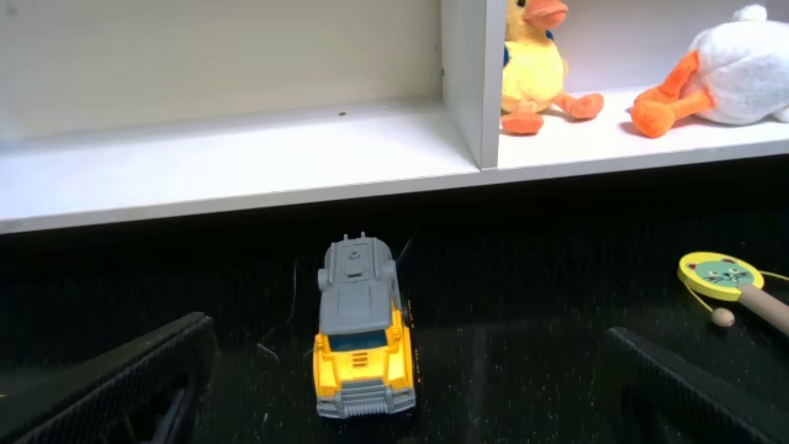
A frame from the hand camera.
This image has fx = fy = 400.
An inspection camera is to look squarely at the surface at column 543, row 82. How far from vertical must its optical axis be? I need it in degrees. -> roughly 77°
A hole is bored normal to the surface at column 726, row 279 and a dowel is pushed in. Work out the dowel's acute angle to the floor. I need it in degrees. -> roughly 88°
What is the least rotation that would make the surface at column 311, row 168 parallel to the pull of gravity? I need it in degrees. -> roughly 90°
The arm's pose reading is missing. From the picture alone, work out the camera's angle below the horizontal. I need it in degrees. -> roughly 34°
